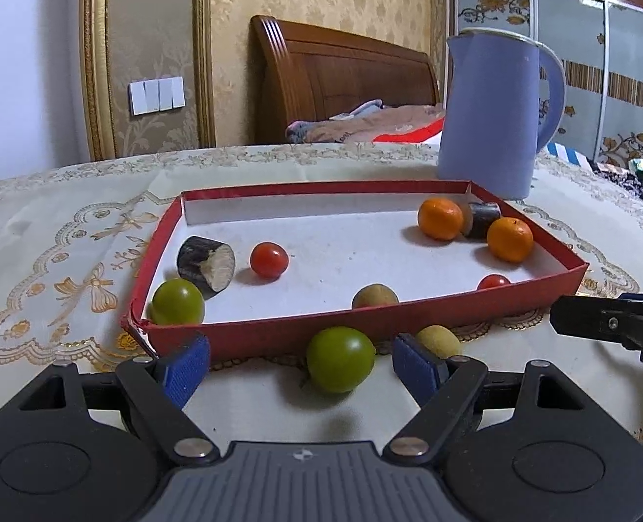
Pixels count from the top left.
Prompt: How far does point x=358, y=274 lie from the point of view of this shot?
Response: Around 0.275 m.

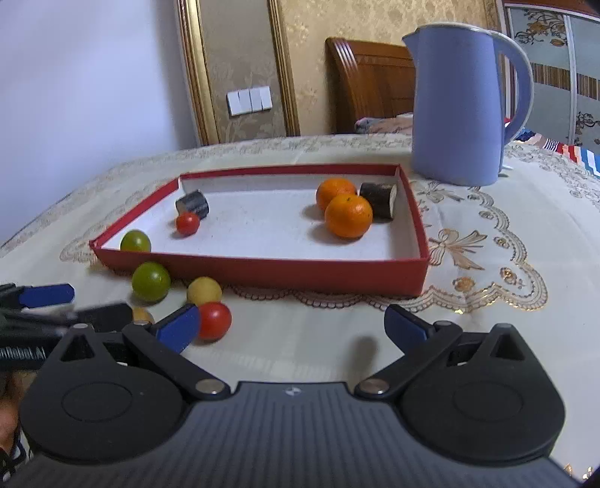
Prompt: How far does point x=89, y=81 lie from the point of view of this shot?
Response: Around 0.694 m.

